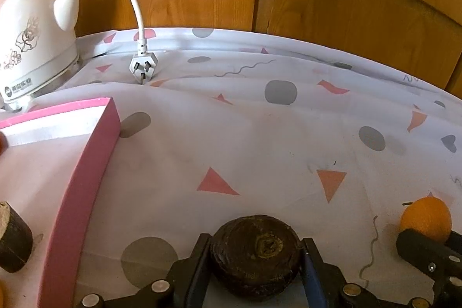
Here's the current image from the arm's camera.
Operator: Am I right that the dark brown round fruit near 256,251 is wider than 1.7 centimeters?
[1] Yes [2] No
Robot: 1
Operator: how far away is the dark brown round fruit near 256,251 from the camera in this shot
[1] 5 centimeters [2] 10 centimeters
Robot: 2
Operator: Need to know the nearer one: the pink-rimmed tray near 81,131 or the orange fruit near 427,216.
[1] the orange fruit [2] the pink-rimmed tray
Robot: 1
